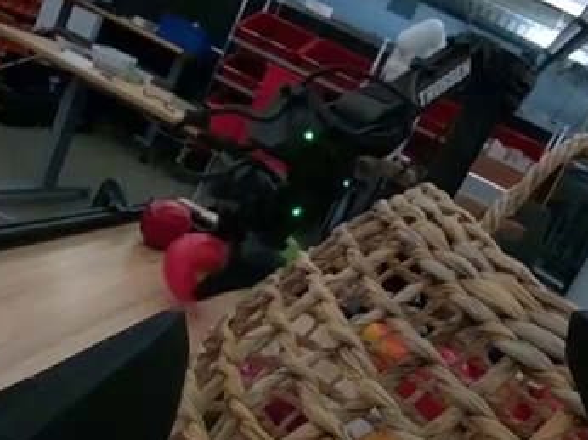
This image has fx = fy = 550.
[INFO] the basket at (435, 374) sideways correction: 1.8 centimetres right
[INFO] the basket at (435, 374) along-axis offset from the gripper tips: 4.1 centimetres
